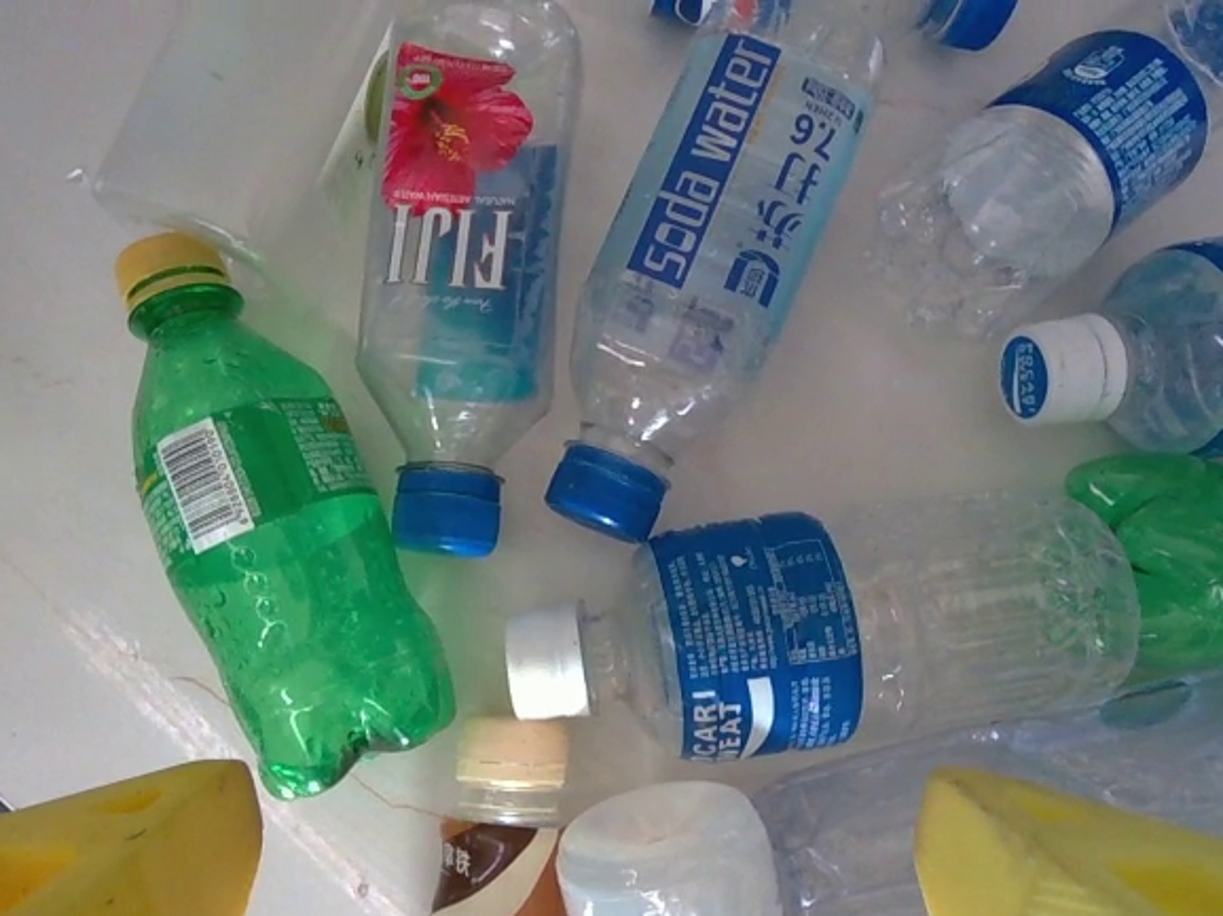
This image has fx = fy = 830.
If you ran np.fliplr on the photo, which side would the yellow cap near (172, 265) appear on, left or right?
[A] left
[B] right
[B]
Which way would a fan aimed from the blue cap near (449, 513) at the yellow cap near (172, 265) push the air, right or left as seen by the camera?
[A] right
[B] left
[B]
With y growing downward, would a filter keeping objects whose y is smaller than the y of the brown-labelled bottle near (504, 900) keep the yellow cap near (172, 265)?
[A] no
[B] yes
[B]
